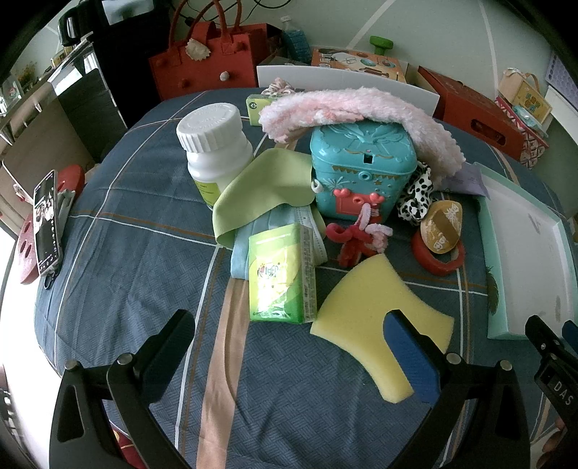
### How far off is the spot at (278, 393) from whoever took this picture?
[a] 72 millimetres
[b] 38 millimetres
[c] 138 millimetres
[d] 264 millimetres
c

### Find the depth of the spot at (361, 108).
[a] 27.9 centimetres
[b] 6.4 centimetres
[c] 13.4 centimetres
c

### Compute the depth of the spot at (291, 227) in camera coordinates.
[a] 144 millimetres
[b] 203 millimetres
a

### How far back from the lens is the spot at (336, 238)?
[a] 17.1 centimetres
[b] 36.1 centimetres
a

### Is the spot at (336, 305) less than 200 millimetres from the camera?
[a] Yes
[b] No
a

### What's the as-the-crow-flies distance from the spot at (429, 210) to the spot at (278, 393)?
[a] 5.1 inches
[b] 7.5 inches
b

